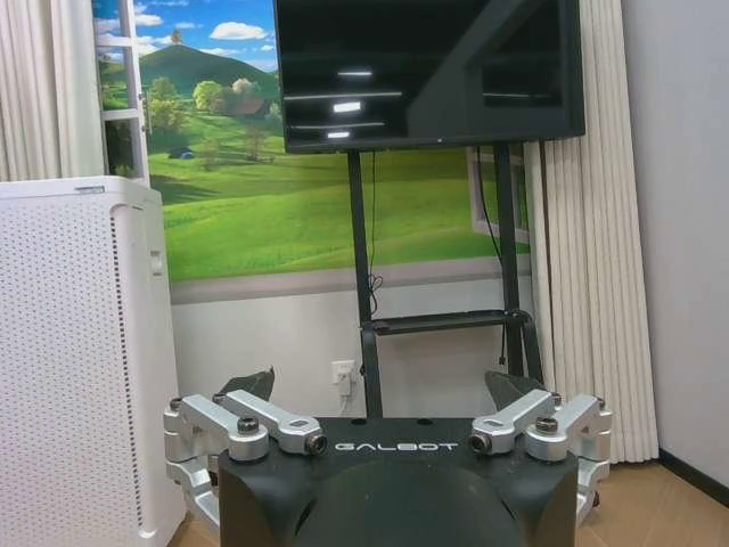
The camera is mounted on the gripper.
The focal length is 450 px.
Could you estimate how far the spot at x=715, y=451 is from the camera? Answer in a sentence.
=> The camera's distance to the spot at x=715, y=451 comes out to 1.31 meters.
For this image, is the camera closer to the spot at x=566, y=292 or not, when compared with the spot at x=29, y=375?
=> no
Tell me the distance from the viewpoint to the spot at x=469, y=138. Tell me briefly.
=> The depth at the spot at x=469, y=138 is 1.37 meters.
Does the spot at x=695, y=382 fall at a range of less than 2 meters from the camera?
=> yes
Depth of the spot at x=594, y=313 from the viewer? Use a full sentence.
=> In camera coordinates, the spot at x=594, y=313 has a depth of 1.51 meters.
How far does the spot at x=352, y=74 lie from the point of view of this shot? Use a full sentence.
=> The spot at x=352, y=74 appears at a camera distance of 1.34 meters.
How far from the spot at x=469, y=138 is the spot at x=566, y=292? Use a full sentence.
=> A straight line from the spot at x=566, y=292 to the spot at x=469, y=138 would be 0.62 meters long.
